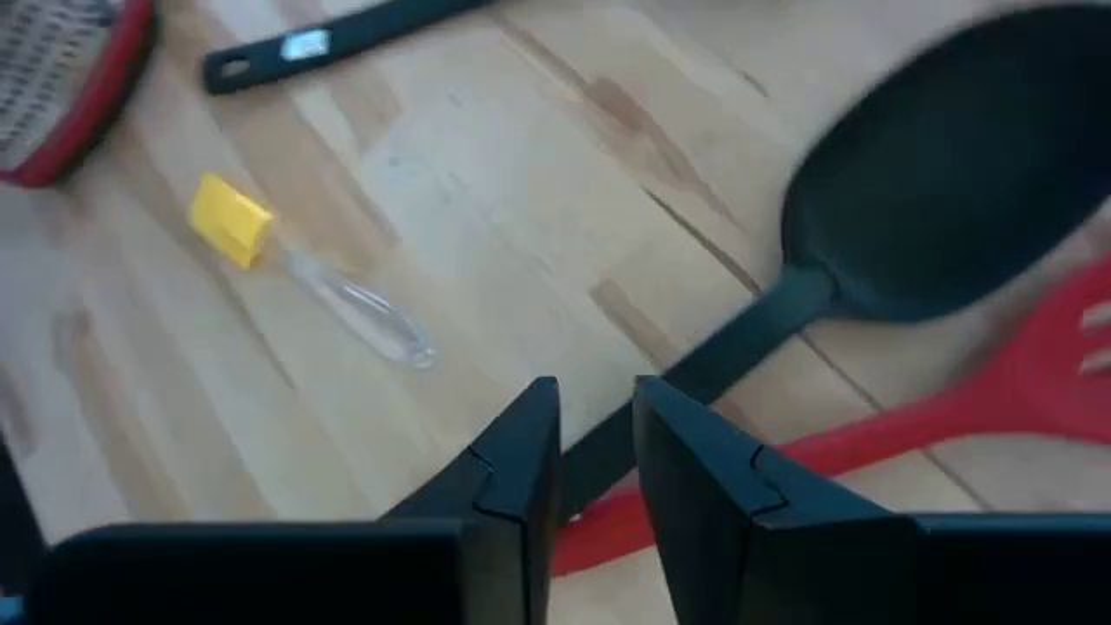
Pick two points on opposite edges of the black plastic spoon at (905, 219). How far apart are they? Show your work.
Physical size: about 6.6 cm
Edge pixels: (838, 124), (965, 304)
Size in the image = sqrt((965 - 838)^2 + (304 - 124)^2) = 220 px
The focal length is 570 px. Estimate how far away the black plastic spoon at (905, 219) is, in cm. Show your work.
Depth = focal length * physical size / size in the image = 570 * 6.6 / 220 = 17.1 cm
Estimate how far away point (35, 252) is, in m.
0.349
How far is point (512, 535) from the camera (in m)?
0.053
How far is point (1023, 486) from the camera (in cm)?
16.6
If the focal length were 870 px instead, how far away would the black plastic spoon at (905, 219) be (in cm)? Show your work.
Depth = focal length * physical size / size in the image = 870 * 6.6 / 220 = 26.1 cm
